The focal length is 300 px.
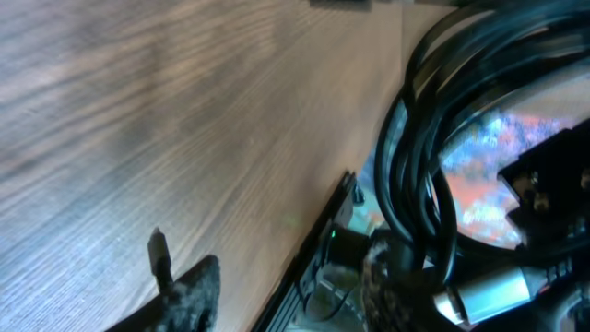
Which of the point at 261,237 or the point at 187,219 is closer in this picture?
the point at 187,219

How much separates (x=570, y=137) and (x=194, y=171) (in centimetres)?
25.6

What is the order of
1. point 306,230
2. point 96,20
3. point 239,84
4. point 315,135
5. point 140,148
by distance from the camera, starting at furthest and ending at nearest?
point 306,230 → point 315,135 → point 239,84 → point 140,148 → point 96,20

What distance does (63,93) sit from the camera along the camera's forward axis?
16.8 cm

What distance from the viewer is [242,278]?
0.36 metres

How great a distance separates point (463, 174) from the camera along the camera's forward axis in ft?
3.13

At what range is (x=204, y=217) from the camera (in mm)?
283

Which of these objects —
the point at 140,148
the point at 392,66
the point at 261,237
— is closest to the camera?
the point at 140,148

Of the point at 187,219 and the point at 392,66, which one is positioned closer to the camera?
the point at 187,219

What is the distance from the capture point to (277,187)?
38.6 cm

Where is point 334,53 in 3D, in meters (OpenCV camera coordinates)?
(0.057, -0.170, 0.449)

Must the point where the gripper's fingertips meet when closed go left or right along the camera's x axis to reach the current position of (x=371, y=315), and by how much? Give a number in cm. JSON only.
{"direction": "right", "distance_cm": 2.2}

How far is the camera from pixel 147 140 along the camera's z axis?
0.714 feet

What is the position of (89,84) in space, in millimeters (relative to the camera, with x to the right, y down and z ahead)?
(-124, -50, 179)

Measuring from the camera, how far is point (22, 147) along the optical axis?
0.515 feet

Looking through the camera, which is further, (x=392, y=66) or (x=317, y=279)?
(x=392, y=66)

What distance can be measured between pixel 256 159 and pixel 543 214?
0.829 ft

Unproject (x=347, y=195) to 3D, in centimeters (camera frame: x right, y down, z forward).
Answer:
(9.4, 5.2, 55.4)

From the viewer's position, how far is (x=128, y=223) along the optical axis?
21.7cm

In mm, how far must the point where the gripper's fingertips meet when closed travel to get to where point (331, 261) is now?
402

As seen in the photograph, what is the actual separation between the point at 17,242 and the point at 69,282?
43 mm

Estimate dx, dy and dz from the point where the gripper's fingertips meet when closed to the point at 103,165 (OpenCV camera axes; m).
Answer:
(-0.124, -0.034, 0.099)

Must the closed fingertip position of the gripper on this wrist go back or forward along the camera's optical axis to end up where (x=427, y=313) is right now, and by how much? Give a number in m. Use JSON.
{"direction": "back", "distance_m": 0.034}

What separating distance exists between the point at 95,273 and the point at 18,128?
0.10 metres

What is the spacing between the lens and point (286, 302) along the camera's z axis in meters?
0.43

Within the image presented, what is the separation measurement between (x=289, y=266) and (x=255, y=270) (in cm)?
9.3
